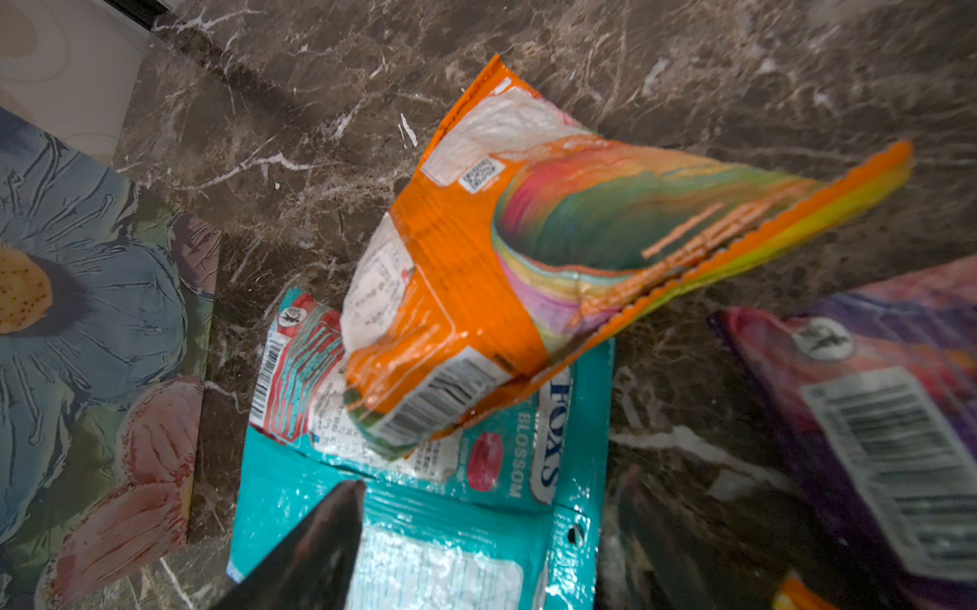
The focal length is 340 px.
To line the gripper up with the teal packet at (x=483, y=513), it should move 2 millimeters left and 22 millimeters down.
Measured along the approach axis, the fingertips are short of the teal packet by 11 millimeters.
